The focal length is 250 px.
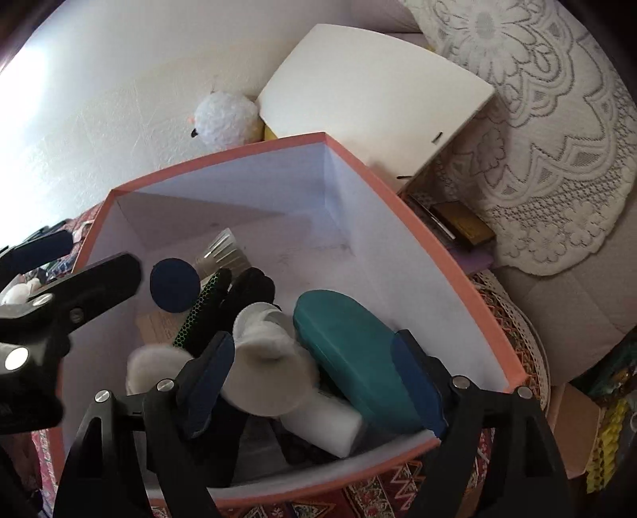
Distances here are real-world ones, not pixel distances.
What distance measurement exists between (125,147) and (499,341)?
0.876 m

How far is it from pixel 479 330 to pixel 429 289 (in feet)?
0.195

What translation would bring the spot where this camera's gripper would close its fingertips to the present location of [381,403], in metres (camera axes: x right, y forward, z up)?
(0.044, 0.014, -0.052)

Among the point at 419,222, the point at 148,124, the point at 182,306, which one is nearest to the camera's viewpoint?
the point at 419,222

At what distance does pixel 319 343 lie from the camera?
18.6 centimetres

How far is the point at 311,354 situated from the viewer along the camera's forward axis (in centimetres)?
19.1

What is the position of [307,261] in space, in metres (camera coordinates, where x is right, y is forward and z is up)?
(-0.008, 0.315, 0.011)

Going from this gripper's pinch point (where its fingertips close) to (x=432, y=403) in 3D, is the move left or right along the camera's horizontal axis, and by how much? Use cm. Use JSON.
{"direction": "right", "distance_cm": 4.0}

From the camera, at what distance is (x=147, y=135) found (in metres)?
0.508

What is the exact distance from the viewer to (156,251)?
33.1cm

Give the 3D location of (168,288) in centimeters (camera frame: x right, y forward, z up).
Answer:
(-14.3, 21.2, -1.8)

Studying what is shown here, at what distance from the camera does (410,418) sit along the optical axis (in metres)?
0.134

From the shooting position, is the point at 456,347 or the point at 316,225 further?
the point at 316,225

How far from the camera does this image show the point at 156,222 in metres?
0.302

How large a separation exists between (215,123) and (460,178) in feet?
1.839

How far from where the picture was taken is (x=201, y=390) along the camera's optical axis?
75 mm

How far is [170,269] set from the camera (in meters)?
0.212

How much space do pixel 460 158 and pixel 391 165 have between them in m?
0.146

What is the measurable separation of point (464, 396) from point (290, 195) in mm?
341

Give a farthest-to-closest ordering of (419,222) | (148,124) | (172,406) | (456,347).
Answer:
(148,124) > (419,222) > (456,347) > (172,406)

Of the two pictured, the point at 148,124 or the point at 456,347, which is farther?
the point at 148,124

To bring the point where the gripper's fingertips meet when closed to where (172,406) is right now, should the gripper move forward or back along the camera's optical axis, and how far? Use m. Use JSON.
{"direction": "back", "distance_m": 0.068}

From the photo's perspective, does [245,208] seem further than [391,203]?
Yes

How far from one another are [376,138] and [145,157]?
0.659 meters

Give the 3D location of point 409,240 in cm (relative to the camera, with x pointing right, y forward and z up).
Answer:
(8.1, 19.5, 2.5)

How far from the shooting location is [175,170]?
0.874 feet

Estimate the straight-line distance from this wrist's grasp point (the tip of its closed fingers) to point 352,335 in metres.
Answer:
0.062
